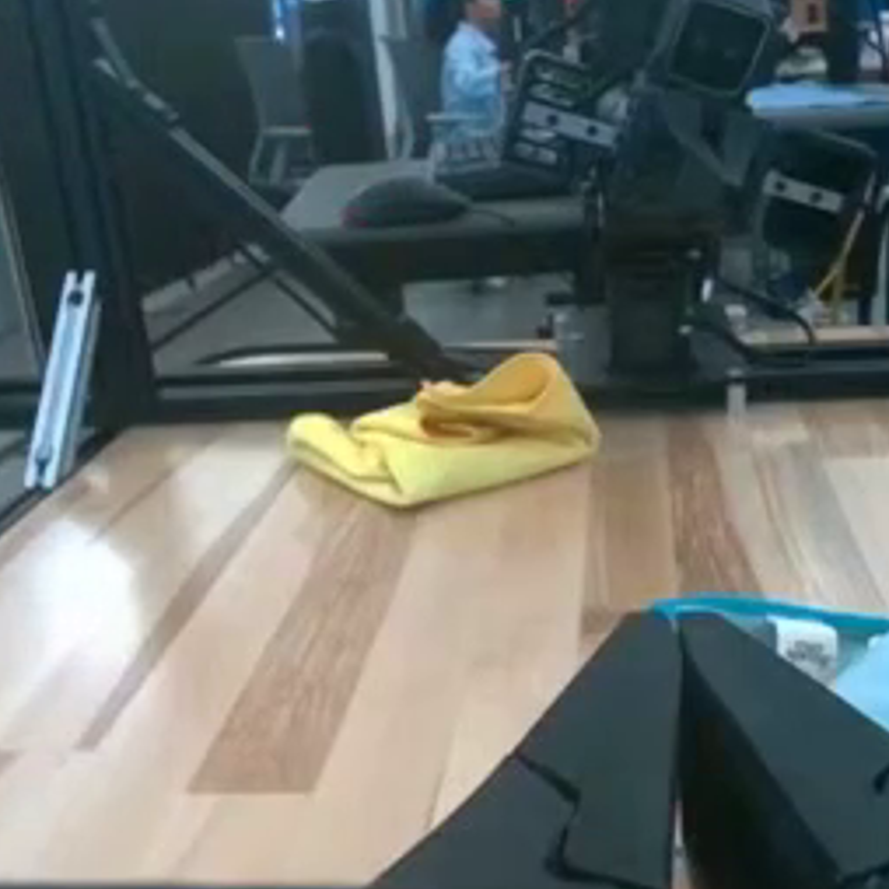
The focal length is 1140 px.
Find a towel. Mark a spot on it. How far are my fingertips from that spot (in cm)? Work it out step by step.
Where the fingertips would meet: pixel (672, 652), depth ≈ 10.9 cm
Towel: pixel (474, 435), depth ≈ 65.1 cm
Ahead = object depth - fingertip depth = 65.1 - 10.9 = 54.2 cm
Right of the fingertips ≈ -6.1 cm
Down from the fingertips ≈ -3.2 cm
Straight-line distance = sqrt(ahead^2 + right^2 + down^2) = sqrt(54.2^2 + (-6.1)^2 + (-3.2)^2) = 54.6 cm
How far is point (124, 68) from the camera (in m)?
0.724
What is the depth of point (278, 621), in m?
0.501
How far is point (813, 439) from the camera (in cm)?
66.9
